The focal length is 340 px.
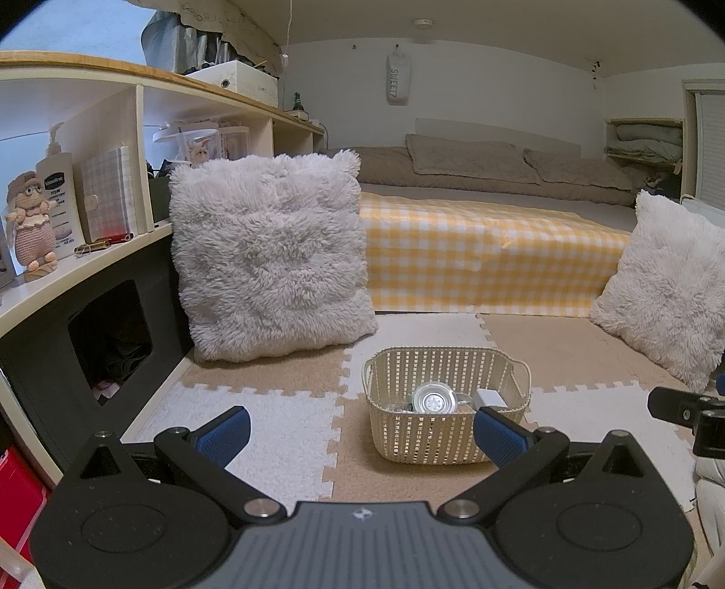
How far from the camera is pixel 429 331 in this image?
2.267 ft

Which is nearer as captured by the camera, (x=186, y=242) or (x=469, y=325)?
(x=186, y=242)

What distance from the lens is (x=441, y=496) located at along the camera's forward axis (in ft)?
1.156

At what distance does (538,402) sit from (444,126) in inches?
75.29

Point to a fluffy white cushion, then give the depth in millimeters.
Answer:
(272, 258), 541 millimeters

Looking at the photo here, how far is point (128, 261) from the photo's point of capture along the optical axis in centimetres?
43.1

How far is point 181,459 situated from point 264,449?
0.378m

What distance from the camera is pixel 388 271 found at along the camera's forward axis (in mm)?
719

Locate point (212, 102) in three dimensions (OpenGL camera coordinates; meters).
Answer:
(-0.337, 0.516, -0.586)

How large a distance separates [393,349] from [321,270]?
0.679 ft

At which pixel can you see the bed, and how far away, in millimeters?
(490, 254), 670 millimeters

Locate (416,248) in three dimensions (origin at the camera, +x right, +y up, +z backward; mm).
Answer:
(115, 169, -682)

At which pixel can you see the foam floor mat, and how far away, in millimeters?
(281, 422), 470 millimeters

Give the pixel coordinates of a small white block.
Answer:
(490, 399)

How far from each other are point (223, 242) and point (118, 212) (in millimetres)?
190

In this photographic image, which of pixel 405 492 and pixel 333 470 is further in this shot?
pixel 333 470

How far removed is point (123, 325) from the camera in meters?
0.527

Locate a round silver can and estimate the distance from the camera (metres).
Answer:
[433,401], 0.411 metres

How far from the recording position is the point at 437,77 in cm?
162.1

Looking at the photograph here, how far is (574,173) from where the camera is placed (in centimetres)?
157.0

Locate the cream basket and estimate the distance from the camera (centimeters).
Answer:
[447, 442], 36.1 centimeters

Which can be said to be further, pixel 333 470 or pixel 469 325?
pixel 469 325

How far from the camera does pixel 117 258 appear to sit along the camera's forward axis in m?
0.377
